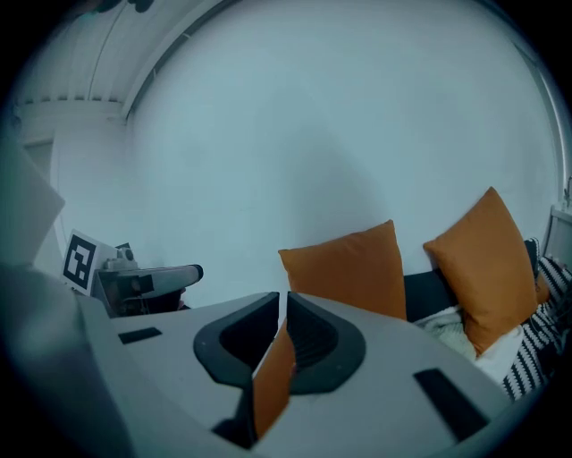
Query: At what distance from the camera does pixel <224, 250> appear? Give it in cm. Format: JSON
Result: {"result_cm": 71}
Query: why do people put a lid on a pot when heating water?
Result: It keeps the heat in so the water boils faster.
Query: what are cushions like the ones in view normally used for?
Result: Leaning or resting on
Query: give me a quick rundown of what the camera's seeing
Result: A wide fisheye view of a room with a large plain wall, with a gripper in the foreground. Orange cushions sit towards the right near some striped fabric, and there's a device with a black and white square marker on the left.
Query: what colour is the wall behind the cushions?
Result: Pale blue-grey
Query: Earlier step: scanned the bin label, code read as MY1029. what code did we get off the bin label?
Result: The bin label code was MY1029.
